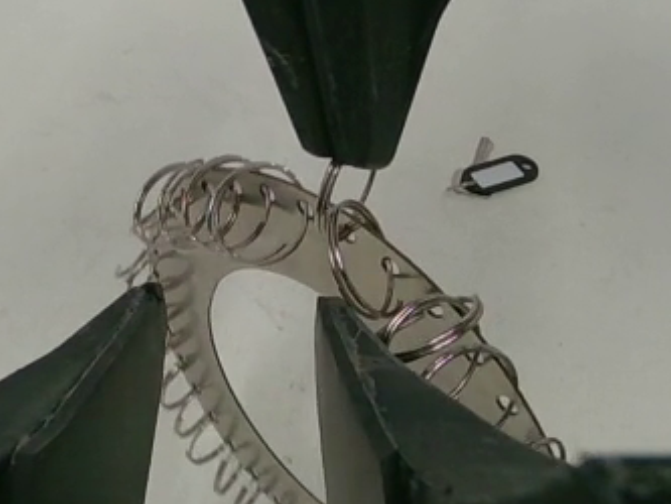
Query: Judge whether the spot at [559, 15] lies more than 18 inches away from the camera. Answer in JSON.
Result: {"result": true}
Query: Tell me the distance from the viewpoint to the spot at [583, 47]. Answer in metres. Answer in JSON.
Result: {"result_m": 0.563}
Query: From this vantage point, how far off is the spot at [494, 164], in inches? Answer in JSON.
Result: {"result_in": 18.8}
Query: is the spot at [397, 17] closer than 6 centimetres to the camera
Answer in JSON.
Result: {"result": false}
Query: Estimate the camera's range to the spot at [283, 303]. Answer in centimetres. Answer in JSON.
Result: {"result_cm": 40.6}
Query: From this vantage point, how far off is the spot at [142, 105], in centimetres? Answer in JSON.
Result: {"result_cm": 51.2}
